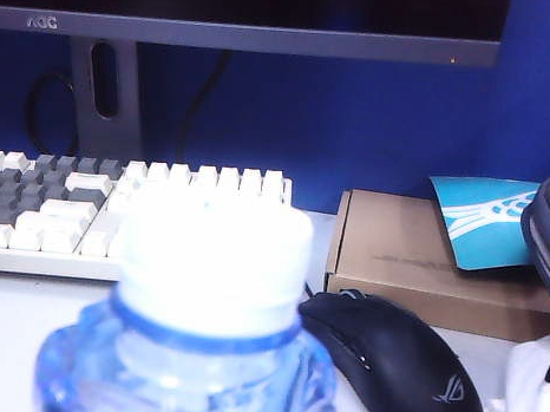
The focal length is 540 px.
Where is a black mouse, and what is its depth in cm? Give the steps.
Position in the image: (410, 380)
Endpoints: (358, 396), (437, 335)
Span in the image = sqrt((437 - 358)^2 + (396 - 335)^2) = 100 px
Actual span: about 5.5 cm
Depth = focal length * actual span / span in the image = 540 * 5.5 / 100 = 29.7 cm
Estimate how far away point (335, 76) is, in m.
0.48
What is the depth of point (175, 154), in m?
0.54
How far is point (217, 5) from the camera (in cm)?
35.7
